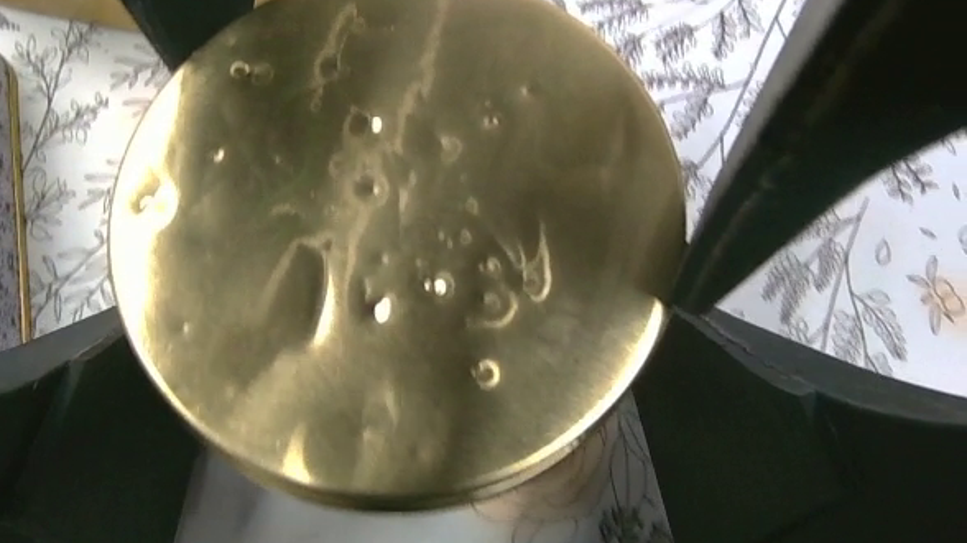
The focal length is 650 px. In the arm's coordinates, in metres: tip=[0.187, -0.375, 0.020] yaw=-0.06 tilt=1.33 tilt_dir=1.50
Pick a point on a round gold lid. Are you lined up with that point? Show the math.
Round gold lid: at (398, 227)
Where the gripper would land, going straight down: (421, 279)
Gap right in the picture ≈ -0.006 m
Gap up in the picture ≈ -0.014 m, after correcting for the viewing angle (in raw pixels, the point is above the landing spot)
Picture right, in the arm's axes = (cos(yaw), sin(yaw)) = (cos(-0.06), sin(-0.06)) = (0.998, -0.060)
Picture up, in the arm's axes = (-sin(yaw), cos(yaw)) = (0.060, 0.998)
Move = gap right * picture right + gap up * picture up = -0.006 * (0.998, -0.060) + (-0.014) * (0.060, 0.998) = (-0.007, -0.014) m
Goal = tip + move = (0.187, -0.375) + (-0.007, -0.014) = (0.180, -0.389) m
Distance to move = sqrt((-0.007)^2 + (-0.014)^2) = 0.016 m
Lined up (within 0.02 m)? 0.016 < 0.02, so yes
